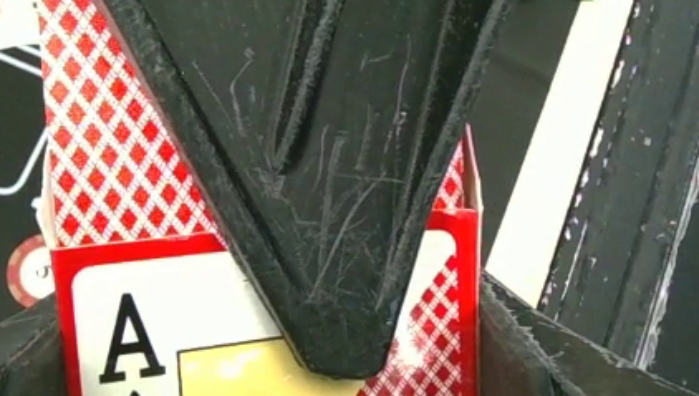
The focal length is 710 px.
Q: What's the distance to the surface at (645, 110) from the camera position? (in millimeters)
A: 427 millimeters
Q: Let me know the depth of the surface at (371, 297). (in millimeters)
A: 107 millimeters
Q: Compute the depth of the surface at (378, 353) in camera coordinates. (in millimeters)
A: 110 millimeters
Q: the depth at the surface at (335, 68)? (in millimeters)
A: 99 millimeters
